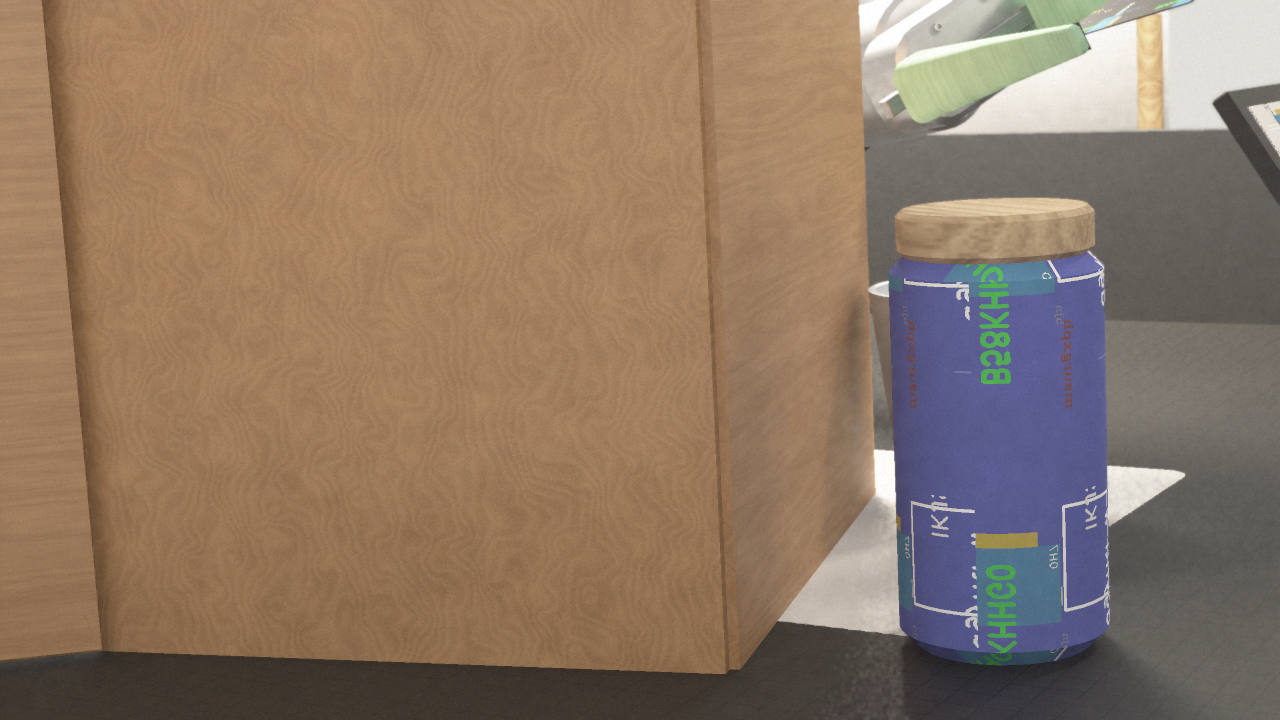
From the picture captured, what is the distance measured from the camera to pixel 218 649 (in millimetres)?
750

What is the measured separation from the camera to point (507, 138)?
690 millimetres

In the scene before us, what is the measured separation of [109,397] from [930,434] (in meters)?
0.282

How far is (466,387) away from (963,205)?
0.174 metres

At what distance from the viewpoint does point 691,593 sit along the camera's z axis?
69.8 cm

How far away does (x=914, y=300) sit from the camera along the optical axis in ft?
2.246

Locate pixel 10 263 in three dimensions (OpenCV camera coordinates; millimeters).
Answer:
(-212, -33, 729)

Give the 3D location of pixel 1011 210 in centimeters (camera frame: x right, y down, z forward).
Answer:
(11.8, -4.7, 68.4)

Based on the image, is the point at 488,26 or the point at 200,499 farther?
the point at 200,499

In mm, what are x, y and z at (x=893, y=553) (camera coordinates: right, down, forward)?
(99, 75, 842)

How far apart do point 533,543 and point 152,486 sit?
0.456 ft

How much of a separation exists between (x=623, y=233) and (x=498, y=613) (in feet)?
0.444

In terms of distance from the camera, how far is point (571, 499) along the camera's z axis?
70.4cm

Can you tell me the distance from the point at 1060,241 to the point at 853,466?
24.2cm

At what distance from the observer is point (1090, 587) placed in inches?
27.30

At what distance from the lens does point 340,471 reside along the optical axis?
72.6cm

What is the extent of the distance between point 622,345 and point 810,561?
16.1 centimetres

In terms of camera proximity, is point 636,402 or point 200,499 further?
point 200,499

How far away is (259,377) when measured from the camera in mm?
728

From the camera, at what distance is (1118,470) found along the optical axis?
38.11 inches
